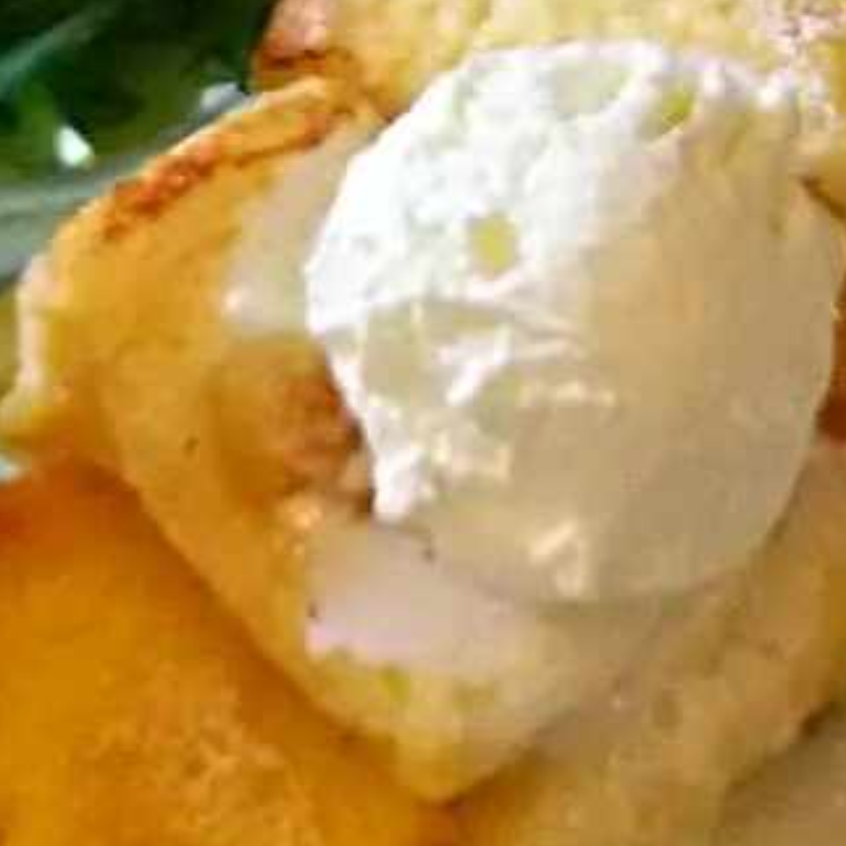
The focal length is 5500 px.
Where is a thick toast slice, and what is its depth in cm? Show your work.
Location: (282, 447)
Endpoints: (88, 208), (521, 750)
Size in the image = sqrt((521 - 88)**2 + (750 - 208)**2) = 694 px
Actual size ~ 6.5 cm
Depth = focal length * actual size / size in the image = 5500 * 6.5 / 694 = 51.5 cm
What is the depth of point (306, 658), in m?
0.506
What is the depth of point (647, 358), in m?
0.503
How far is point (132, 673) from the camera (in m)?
0.510
